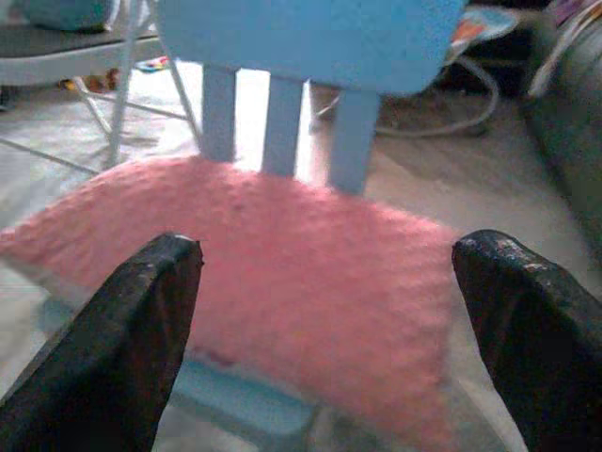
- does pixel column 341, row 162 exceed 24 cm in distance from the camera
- yep
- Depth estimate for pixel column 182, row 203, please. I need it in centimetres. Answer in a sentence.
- The distance from the camera to pixel column 182, row 203 is 37.3 cm.
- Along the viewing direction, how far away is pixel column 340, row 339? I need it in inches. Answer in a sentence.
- The camera sees pixel column 340, row 339 at a depth of 11.2 in.
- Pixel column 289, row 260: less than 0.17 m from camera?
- nope
